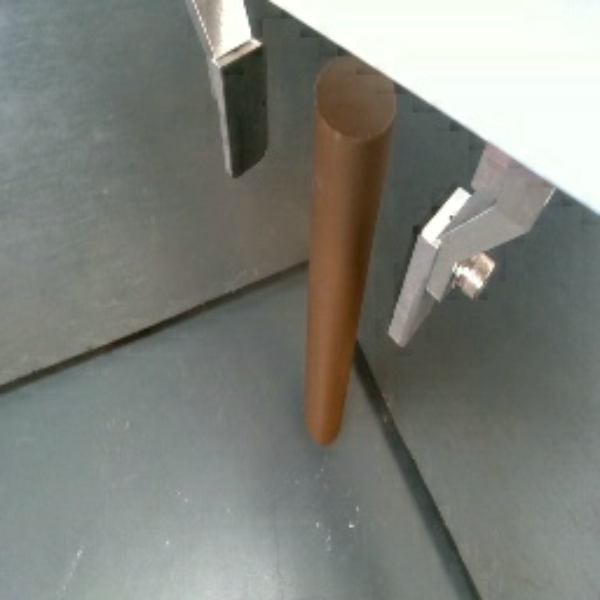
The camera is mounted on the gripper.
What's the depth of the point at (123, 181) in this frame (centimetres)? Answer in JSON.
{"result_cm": 22.5}
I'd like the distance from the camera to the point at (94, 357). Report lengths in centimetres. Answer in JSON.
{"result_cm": 23.7}
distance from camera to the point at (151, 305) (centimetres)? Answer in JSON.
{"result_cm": 23.9}
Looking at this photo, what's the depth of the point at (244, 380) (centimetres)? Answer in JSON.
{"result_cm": 23.0}
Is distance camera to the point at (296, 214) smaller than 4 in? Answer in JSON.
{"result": false}
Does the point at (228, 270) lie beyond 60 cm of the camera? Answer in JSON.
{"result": false}
